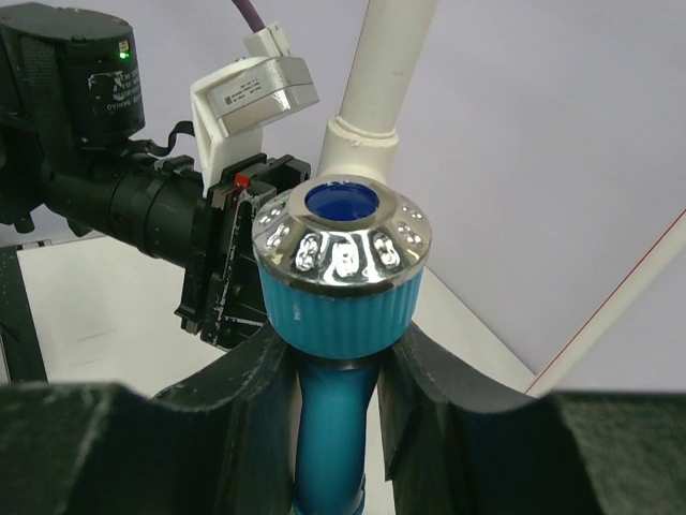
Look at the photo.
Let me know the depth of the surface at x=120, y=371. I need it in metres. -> Its depth is about 0.541 metres.
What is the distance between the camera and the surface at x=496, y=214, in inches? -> Approximately 28.3 inches.
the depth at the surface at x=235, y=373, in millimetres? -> 82 millimetres or so.
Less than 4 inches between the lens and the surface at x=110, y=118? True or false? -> False.
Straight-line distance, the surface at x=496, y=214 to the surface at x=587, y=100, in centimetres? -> Roughly 22.3 centimetres in a straight line.
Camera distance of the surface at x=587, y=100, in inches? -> 21.9 inches from the camera.
